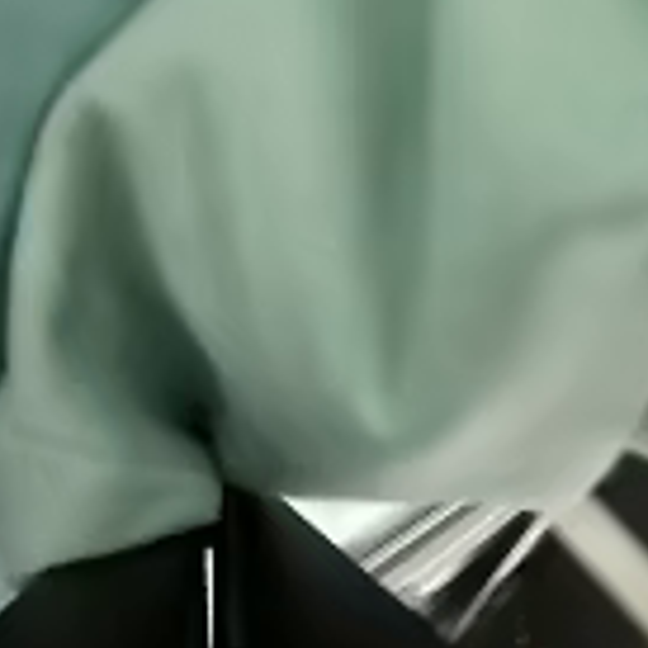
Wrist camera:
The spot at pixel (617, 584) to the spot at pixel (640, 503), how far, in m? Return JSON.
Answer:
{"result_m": 0.061}
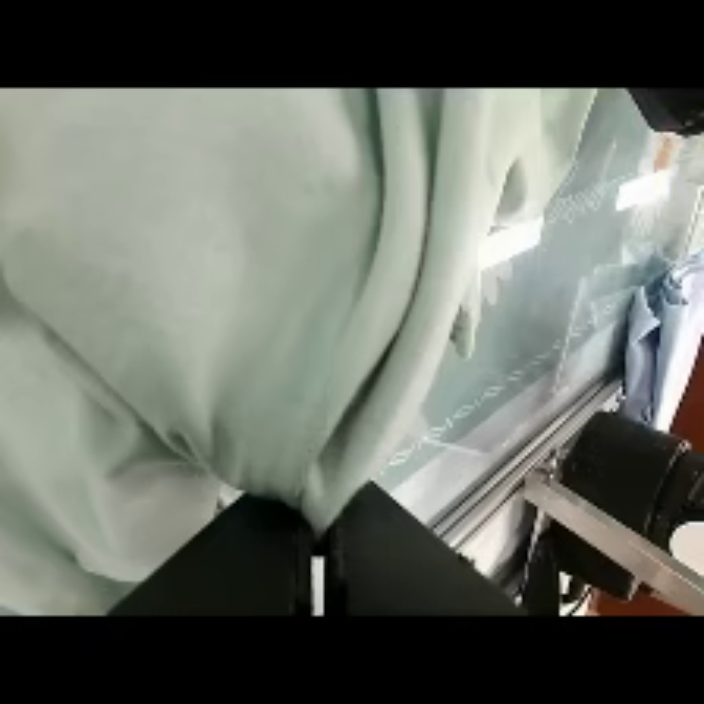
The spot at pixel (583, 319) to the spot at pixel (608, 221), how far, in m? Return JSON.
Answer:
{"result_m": 0.075}
